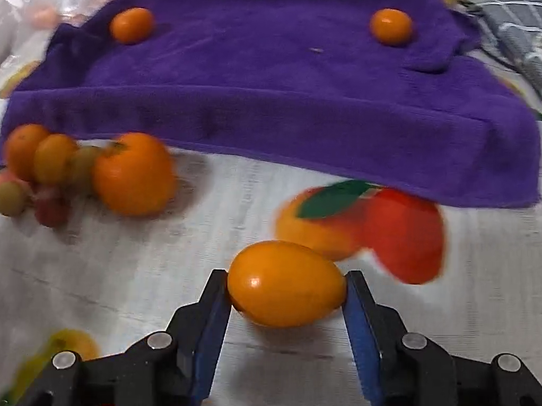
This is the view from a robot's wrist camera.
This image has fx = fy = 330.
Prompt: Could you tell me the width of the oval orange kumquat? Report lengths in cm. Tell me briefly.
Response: Looks like 3.9 centimeters.

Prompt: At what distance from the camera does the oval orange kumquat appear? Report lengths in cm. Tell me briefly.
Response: Somewhere near 10.0 centimeters.

